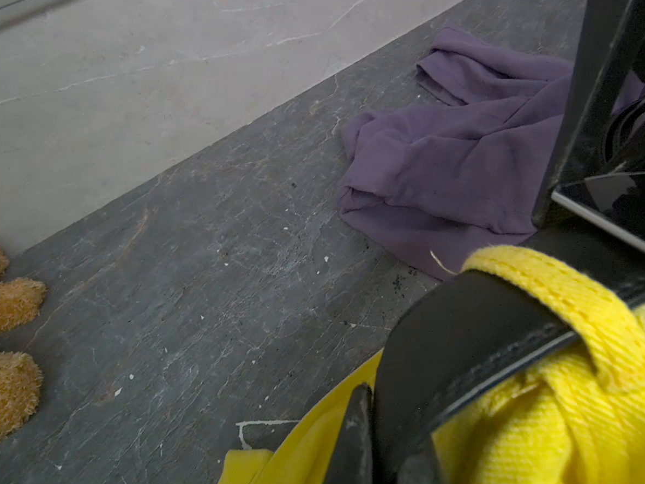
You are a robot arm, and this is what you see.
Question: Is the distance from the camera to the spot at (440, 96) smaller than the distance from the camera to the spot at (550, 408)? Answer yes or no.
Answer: no

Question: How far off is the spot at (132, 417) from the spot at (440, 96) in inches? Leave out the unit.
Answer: 19.0

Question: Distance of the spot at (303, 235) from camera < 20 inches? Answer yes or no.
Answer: yes

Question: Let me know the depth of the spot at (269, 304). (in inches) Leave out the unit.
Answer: 15.1

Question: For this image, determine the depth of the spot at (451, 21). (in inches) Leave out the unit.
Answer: 23.9

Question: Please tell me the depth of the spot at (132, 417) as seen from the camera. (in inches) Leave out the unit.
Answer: 14.2

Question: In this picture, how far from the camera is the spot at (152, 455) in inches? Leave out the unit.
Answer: 13.3

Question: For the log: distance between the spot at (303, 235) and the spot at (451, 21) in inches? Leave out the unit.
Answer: 19.1

